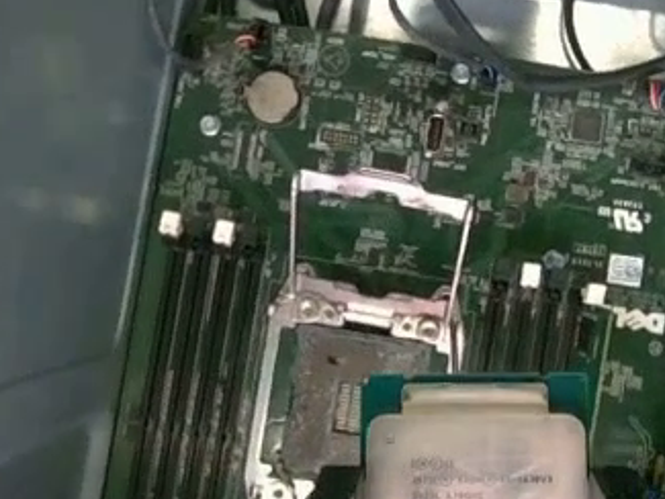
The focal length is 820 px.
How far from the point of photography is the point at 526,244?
0.308 meters

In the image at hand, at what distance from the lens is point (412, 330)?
0.309 metres

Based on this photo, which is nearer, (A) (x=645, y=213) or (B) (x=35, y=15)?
(B) (x=35, y=15)

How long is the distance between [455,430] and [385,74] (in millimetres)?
187

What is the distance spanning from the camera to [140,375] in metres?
0.330

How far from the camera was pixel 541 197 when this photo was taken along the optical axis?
307mm

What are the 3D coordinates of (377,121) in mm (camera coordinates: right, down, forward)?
(18, -50, 315)

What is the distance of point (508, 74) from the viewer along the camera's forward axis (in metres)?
0.286

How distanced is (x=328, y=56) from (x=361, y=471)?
0.199m

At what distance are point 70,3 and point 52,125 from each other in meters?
0.036

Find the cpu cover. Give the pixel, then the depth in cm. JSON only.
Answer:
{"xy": [375, 219], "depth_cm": 31.6}

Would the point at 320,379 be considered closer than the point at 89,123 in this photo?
No

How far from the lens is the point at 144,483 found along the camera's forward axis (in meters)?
0.329

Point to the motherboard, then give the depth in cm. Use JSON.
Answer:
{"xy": [641, 174], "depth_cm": 30.1}

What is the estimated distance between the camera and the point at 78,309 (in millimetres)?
286

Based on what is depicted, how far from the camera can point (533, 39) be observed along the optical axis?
0.320m

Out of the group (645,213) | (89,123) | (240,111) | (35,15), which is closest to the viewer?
(35,15)

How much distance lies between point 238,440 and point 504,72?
172mm

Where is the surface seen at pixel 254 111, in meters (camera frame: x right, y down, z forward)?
(-0.029, -0.054, 0.316)
